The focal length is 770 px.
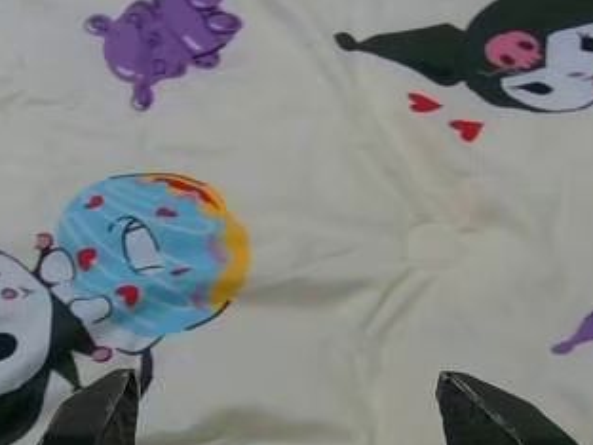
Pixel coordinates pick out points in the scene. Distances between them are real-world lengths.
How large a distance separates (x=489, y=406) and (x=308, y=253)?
0.37 metres

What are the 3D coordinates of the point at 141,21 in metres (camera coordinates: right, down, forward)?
(-0.117, -0.149, 0.590)

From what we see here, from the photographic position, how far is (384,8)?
612mm

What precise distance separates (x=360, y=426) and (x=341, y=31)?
1.027ft

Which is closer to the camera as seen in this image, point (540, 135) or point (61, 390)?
point (61, 390)

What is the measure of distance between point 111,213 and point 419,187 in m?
0.20

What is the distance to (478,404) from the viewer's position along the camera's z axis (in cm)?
10.3

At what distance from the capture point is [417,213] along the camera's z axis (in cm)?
49.6

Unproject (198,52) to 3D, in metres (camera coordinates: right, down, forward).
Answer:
(-0.072, -0.123, 0.575)

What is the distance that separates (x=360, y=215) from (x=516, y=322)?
114mm

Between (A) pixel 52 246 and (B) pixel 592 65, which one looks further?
(B) pixel 592 65

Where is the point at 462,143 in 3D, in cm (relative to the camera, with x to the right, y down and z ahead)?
(10.9, -5.1, 53.3)

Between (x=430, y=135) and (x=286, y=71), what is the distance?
0.11 m

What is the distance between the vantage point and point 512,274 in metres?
0.46

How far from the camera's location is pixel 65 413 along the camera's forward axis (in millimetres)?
92

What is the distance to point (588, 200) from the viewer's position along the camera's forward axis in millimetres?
497

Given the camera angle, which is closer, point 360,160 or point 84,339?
point 84,339

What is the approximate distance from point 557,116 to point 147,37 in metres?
0.29

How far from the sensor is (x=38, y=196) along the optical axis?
48.6cm

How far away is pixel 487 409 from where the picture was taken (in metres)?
0.10

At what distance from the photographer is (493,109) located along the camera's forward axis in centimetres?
55.4
